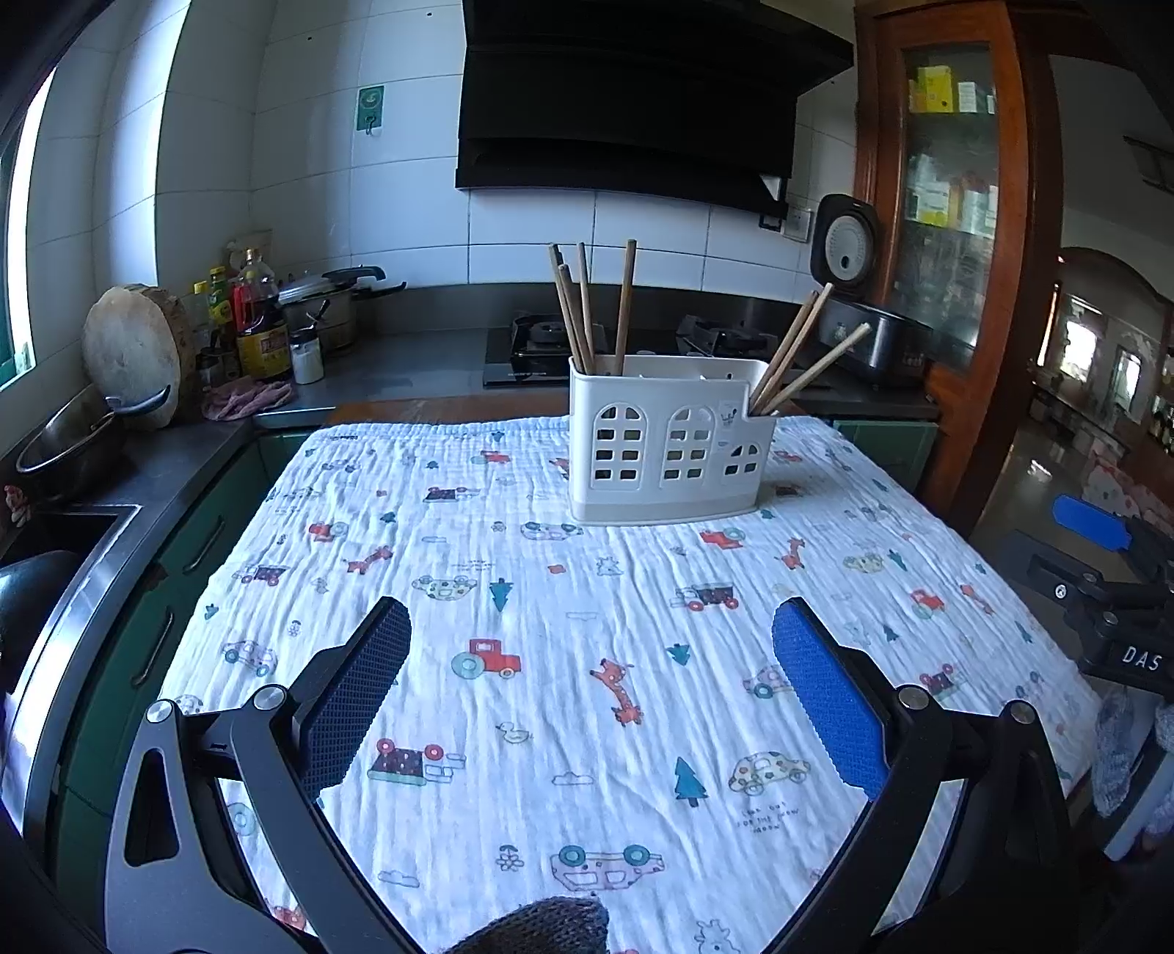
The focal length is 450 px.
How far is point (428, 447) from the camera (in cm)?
52.9
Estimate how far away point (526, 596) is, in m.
0.330
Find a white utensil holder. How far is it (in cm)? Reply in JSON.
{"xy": [666, 445], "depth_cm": 38.3}
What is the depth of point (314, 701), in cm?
6.4
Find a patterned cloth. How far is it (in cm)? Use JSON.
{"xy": [593, 720], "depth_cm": 24.3}
